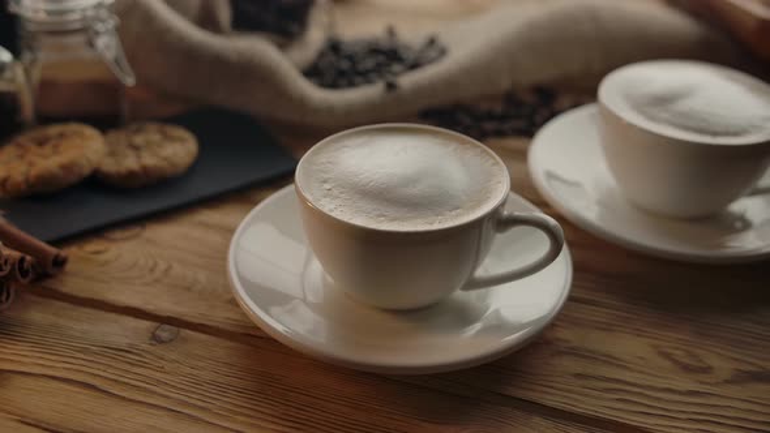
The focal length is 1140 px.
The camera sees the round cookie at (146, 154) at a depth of 61.4 cm.
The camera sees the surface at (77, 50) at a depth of 65.5 cm.
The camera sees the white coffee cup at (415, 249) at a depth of 47.2 cm.
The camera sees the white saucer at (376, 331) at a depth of 49.1 cm.
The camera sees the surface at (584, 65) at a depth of 74.2 cm.
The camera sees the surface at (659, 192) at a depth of 57.0 cm.
